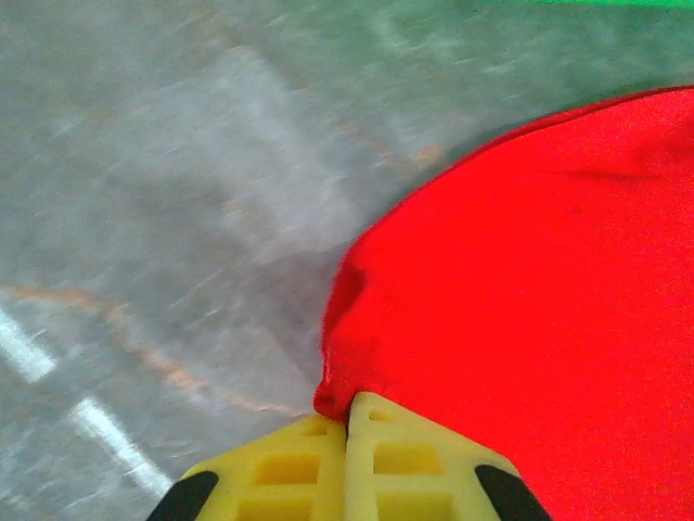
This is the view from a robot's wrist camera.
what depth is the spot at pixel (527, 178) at 0.221 m
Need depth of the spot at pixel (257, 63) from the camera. 0.172 m
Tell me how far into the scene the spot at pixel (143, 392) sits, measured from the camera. 0.172 m
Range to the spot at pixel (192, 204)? 0.170 m
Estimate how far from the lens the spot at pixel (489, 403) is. 0.212 m
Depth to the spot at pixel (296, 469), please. 0.070 m
